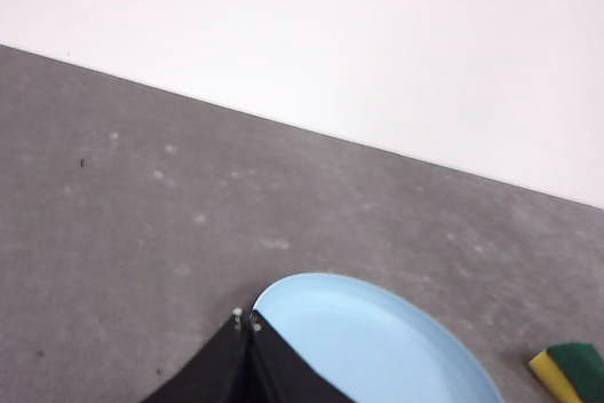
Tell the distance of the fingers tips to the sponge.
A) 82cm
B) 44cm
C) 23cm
B)
